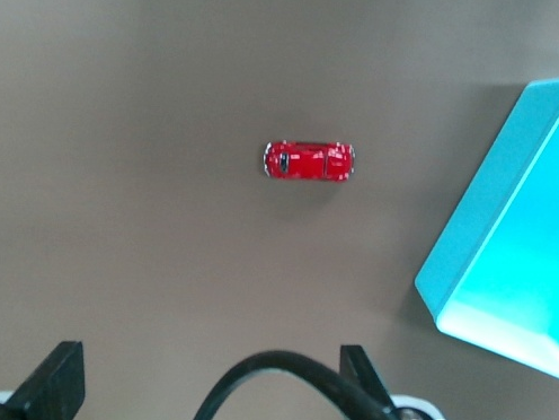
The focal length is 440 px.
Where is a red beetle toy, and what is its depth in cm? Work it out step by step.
Position in the image: (287, 158)
Opposite edges: (264, 160), (353, 162)
Size in pixels = sqrt((353 - 264)^2 + (162 - 160)^2) = 89 px
True size: about 9.8 cm
Distance from the camera = focal length * true size / size in pixels = 440 * 9.8 / 89 = 48.4 cm
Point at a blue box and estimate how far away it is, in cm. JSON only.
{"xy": [509, 276], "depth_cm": 53.5}
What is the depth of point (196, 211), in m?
0.529
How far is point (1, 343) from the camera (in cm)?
59.2
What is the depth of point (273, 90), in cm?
48.4
